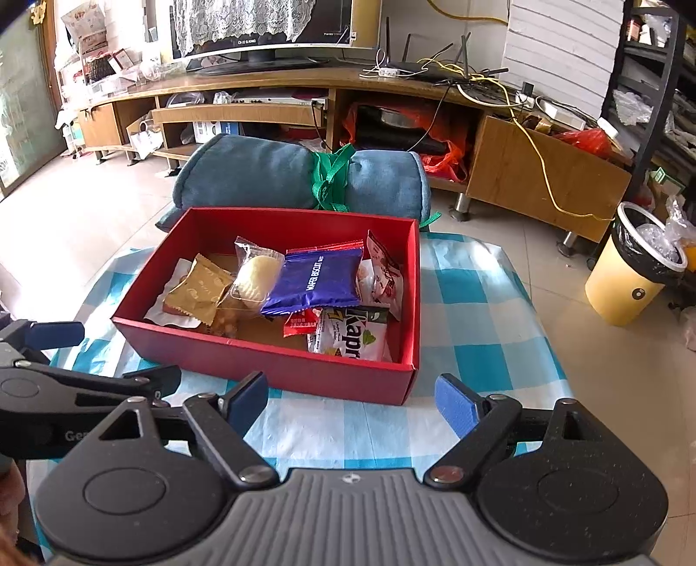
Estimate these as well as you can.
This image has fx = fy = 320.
Tell me the distance from the viewpoint to the blue wafer packet at column 317, row 279. Answer in centimetres.
Answer:
roughly 26.6 cm
Check which of the spot at column 557, row 215 and the gold packet at column 198, row 289 is farther from the camera.
Answer:
the spot at column 557, row 215
Estimate the distance from the camera to the white Kapro packet at column 353, row 340. Answer in centimetres.
Answer:
roughly 26.9 cm
What distance separates the red-and-white packet at column 384, row 274 from the camera in centimetres?
Answer:
roughly 33.4 cm
Is the long wooden TV stand at column 304, row 99 out past 100 cm from the camera? (Y/N)
Answer:
N
Am I right that the cloth at column 473, row 304 is closer to the camera than the red box at column 269, row 362, or not? (Y/N)
Answer:
N
Compute the depth of the spot at column 340, row 318 in camera coordinates. Answer in centimetres.
Answer:
roughly 26.7 cm
